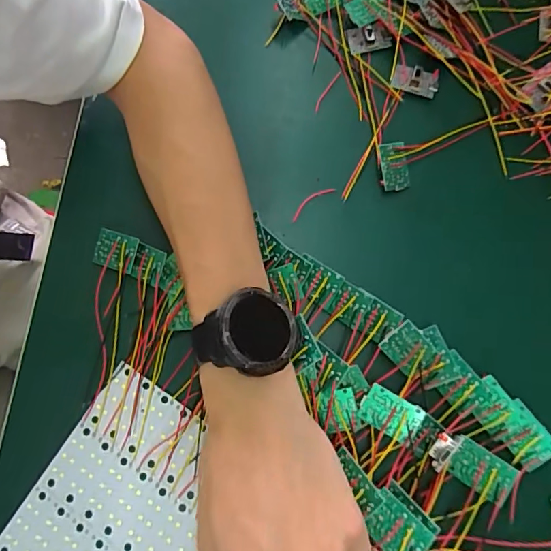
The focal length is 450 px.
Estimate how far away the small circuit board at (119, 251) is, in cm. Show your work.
Edge pixels: (95, 245), (136, 257)
Actual size ≈ 3.1 cm
Size in the image = √((136 - 95)² + (257 - 245)²) = 43 px
Depth = focal length · actual size / size in the image = 450 · 3.1 / 43 = 32.4 cm
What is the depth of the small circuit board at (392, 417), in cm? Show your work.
Edge pixels: (361, 399), (420, 431)
Actual size ≈ 4.2 cm
Size in the image = √((420 - 361)² + (431 - 399)²) = 67 px
Depth = focal length · actual size / size in the image = 450 · 4.2 / 67 = 28.2 cm
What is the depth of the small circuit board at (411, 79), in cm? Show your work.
Edge pixels: (392, 75), (438, 86)
Actual size ≈ 4.0 cm
Size in the image = √((438 - 392)² + (86 - 75)²) = 47 px
Depth = focal length · actual size / size in the image = 450 · 4.0 / 47 = 38.3 cm
